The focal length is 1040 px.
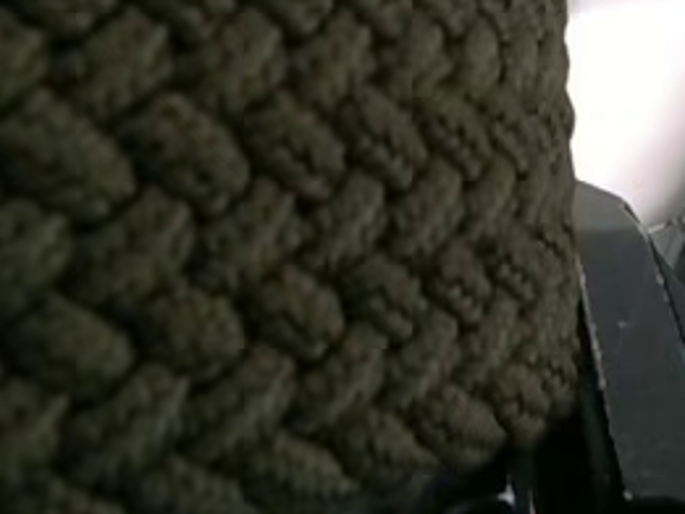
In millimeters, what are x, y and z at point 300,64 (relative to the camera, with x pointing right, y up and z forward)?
(-2, 11, 57)

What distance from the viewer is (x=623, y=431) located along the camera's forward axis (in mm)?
65

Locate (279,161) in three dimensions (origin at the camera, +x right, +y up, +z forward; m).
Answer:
(-0.004, 0.005, 0.057)

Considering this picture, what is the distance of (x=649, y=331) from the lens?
0.071m

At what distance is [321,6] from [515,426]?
2.8 cm

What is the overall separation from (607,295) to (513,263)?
0.013m

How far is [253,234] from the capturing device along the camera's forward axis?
57mm

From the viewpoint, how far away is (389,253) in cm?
5.9

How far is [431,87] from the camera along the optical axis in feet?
0.196

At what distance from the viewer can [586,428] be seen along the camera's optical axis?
6.6 cm

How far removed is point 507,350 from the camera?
62 mm

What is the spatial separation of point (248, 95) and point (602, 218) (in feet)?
0.110

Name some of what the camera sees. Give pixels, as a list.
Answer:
- braid (48, 192)

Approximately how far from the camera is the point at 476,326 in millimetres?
61
